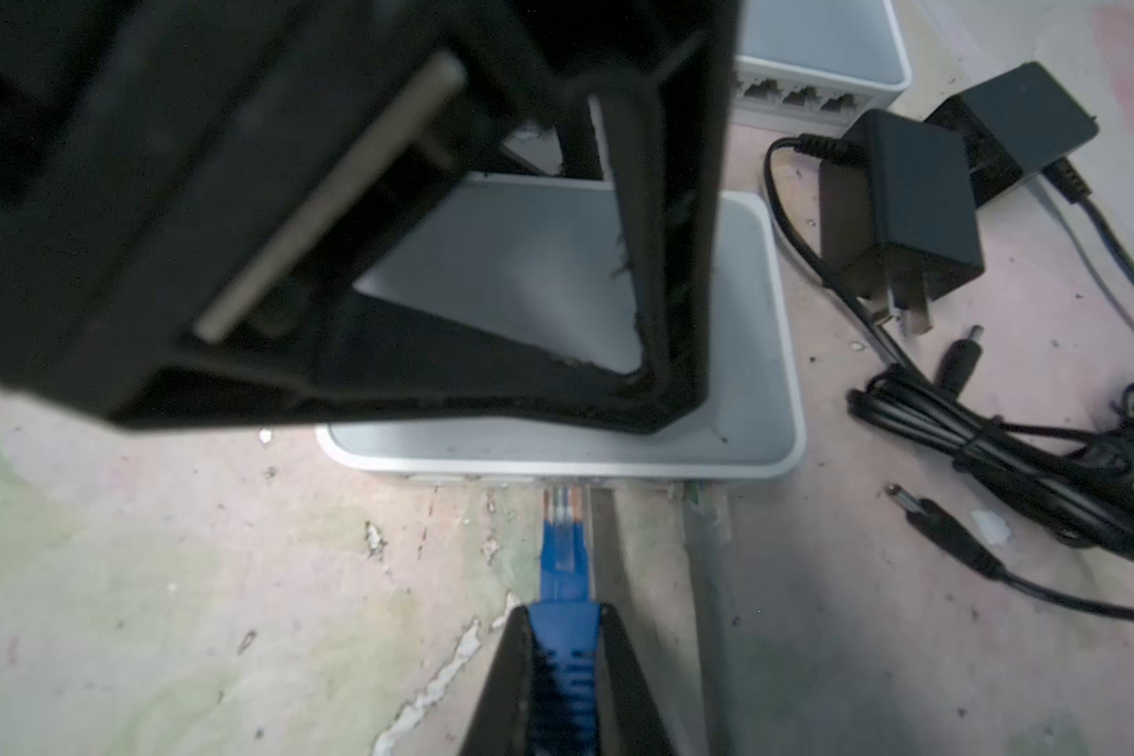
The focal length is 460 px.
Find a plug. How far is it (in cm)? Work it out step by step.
Position in the image: (899, 229)
Edges: (878, 109), (914, 331)
Apparent size = sqrt((914 - 878)**2 + (331 - 109)**2) = 225 px
Physical size ~ 6.6 cm
Distance = focal length * physical size / apparent size = 460 * 6.6 / 225 = 13.5 cm
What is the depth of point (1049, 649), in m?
0.13
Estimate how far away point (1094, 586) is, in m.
0.14
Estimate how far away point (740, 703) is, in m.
0.11
